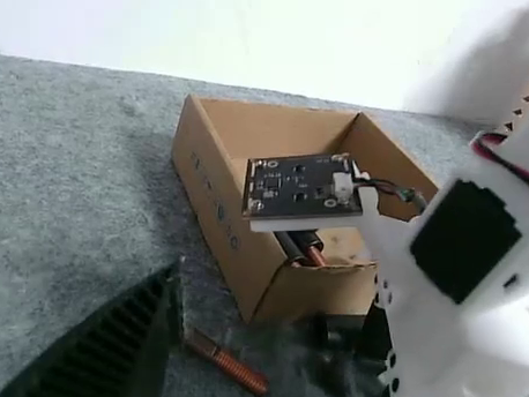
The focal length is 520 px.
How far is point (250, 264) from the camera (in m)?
0.26
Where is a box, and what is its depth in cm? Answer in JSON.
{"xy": [236, 127], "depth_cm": 37.6}
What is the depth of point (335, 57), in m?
0.52
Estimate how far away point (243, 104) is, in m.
0.36
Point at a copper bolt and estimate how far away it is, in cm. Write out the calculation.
Location: (198, 341)
Endpoints: (188, 334), (267, 391)
Span in the image = √((267 - 188)² + (391 - 334)²) = 97 px
Real span ≈ 4.4 cm
Depth = focal length · real span / span in the image = 520 · 4.4 / 97 = 23.6 cm
